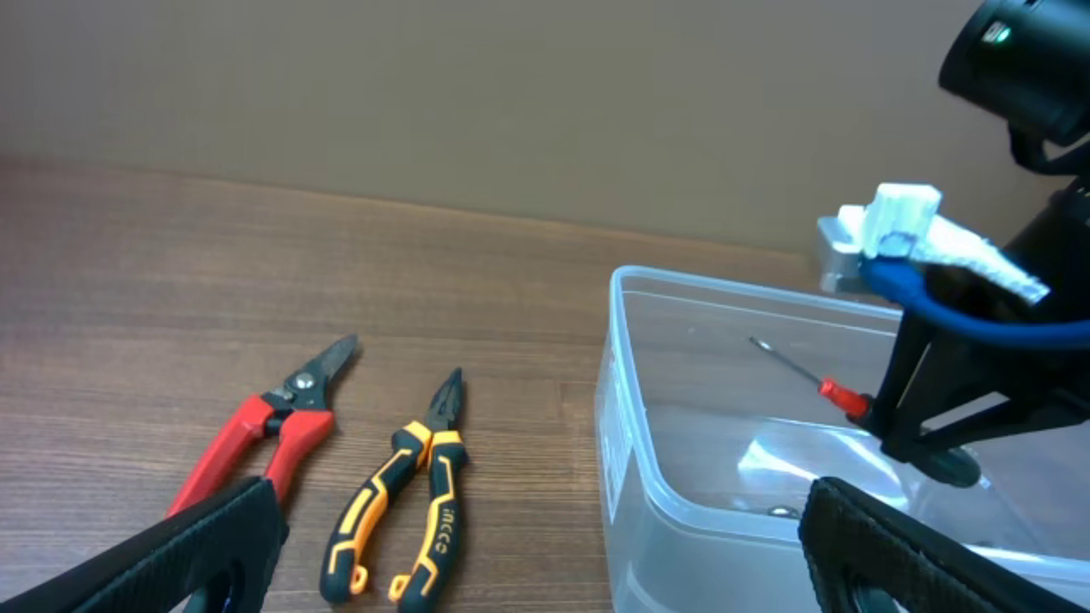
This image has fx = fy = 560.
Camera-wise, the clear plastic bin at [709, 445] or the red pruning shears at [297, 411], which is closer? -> The red pruning shears.
